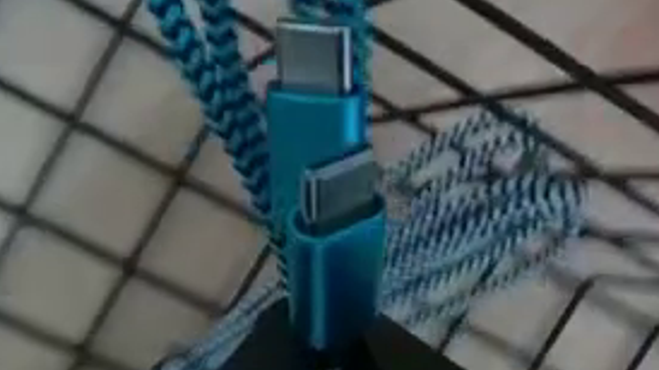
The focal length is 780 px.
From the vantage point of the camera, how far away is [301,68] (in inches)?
3.55

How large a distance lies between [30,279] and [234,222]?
0.048m

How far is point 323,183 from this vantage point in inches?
3.55

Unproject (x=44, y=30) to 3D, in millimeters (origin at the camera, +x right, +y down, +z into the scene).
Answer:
(-61, -33, 161)

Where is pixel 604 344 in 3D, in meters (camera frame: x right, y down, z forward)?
(0.075, 0.044, 0.223)

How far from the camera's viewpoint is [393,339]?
9.4cm

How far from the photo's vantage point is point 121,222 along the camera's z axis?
173mm

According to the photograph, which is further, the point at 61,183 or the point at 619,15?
the point at 619,15

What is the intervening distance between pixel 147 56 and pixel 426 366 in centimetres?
10.8

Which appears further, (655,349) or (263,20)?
(655,349)

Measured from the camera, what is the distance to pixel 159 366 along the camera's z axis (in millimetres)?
182

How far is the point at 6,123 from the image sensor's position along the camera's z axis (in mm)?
161

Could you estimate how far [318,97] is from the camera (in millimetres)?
90

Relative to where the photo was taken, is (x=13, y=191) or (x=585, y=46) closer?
(x=13, y=191)

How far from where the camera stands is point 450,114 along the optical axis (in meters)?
0.193

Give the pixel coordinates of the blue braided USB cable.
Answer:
[299,118]

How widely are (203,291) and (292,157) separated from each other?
0.320ft
